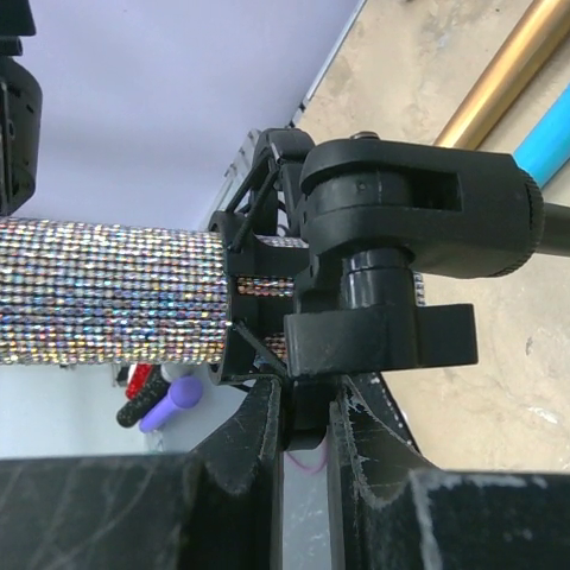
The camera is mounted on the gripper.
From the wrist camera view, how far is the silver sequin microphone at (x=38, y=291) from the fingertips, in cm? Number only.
7.4
